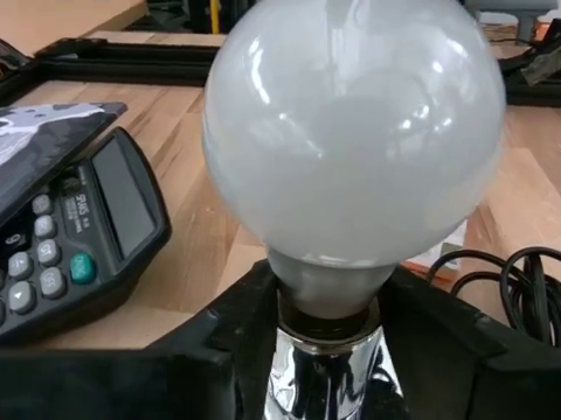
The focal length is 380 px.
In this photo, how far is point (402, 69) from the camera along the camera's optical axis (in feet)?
0.182

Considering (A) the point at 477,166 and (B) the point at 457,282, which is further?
(B) the point at 457,282

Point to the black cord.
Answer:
(532, 296)

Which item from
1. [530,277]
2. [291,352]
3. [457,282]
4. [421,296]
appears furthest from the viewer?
[457,282]

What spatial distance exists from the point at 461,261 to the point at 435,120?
17.9 centimetres

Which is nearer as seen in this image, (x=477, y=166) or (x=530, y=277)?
(x=477, y=166)

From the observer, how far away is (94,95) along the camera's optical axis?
39.4 centimetres

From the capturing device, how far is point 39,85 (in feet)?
1.343

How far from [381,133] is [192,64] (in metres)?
0.387

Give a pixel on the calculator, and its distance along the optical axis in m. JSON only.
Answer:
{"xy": [34, 244], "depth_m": 0.198}

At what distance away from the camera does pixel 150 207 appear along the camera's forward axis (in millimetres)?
189

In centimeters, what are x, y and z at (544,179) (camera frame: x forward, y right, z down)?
(27.3, 19.2, -2.3)

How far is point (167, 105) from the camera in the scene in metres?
0.372

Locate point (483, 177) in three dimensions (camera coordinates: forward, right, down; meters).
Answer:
(0.064, 0.035, -0.005)

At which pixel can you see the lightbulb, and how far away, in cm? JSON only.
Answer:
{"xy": [355, 128], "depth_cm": 5.6}

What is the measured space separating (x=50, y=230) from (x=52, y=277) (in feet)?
0.111

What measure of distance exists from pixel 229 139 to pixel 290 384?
0.252ft

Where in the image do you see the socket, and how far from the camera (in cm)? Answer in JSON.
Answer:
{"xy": [321, 373], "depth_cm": 10.2}

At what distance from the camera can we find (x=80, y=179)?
0.763 feet

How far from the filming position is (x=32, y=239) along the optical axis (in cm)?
20.0

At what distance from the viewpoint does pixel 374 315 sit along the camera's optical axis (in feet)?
0.330
